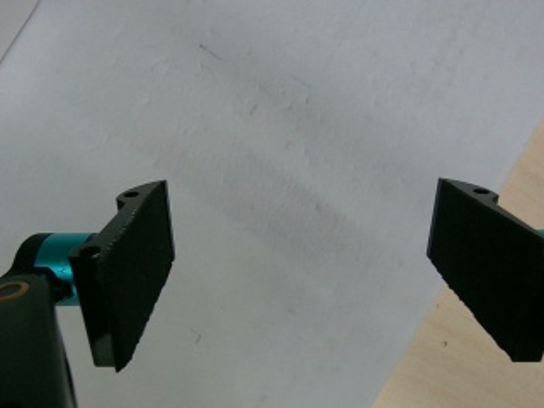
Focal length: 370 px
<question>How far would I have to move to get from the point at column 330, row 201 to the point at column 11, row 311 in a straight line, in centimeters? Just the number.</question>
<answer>16.7</answer>
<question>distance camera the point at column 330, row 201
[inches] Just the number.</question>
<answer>8.1</answer>
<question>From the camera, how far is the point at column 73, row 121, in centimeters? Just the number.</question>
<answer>19.8</answer>
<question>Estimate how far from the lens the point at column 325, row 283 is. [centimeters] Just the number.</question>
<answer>20.5</answer>
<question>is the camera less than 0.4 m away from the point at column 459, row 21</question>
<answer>Yep</answer>
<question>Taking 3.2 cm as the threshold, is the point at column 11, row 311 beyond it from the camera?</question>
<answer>Yep</answer>
